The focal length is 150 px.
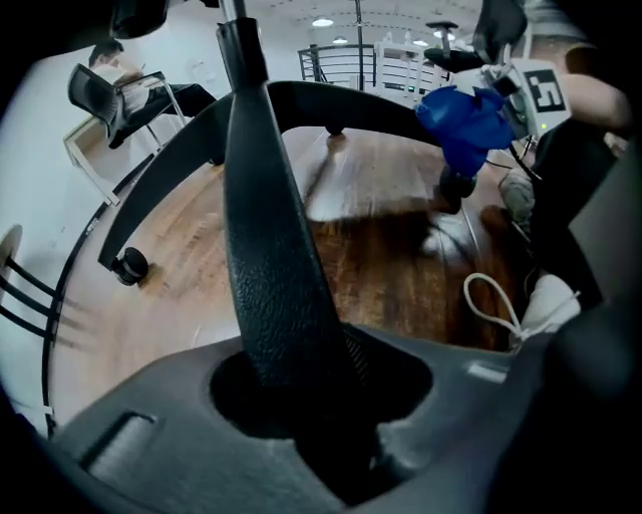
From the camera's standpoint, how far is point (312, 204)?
9.08 inches

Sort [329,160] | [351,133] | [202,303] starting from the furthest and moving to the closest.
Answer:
[351,133]
[329,160]
[202,303]

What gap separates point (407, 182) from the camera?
0.243 metres

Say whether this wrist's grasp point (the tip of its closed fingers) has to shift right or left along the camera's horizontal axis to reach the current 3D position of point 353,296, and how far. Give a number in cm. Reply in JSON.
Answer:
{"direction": "right", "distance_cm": 2.8}

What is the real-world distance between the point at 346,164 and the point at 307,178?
0.304 ft

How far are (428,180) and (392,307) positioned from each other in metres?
0.268

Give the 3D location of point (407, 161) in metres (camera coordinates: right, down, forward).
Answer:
(0.204, -0.210, 0.286)

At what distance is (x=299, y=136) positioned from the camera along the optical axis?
1.367 ft

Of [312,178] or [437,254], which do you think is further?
[312,178]

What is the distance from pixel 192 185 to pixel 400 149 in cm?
58.5

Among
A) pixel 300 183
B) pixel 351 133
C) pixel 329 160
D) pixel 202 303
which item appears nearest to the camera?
pixel 202 303

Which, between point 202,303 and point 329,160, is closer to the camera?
point 202,303

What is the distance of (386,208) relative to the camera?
0.696 feet

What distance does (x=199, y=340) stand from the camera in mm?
136

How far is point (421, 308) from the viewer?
0.135m

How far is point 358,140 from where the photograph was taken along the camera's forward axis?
1.183 ft

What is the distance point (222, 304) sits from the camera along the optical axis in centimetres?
15.8

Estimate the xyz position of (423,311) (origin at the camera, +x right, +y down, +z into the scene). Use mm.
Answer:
(110, 62, 133)

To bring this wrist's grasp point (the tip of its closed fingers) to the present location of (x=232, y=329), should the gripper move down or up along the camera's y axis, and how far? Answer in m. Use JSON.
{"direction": "down", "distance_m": 0.031}

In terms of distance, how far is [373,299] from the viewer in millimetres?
147

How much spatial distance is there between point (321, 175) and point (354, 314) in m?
0.251

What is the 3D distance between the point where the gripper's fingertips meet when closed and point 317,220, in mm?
142

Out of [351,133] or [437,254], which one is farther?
[351,133]

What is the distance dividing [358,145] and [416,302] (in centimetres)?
39.1

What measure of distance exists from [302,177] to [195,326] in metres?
0.298

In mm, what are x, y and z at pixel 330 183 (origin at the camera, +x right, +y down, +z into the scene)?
(22, -124, 256)

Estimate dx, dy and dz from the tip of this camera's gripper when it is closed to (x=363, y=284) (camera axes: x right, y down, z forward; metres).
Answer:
(0.041, -0.019, 0.047)
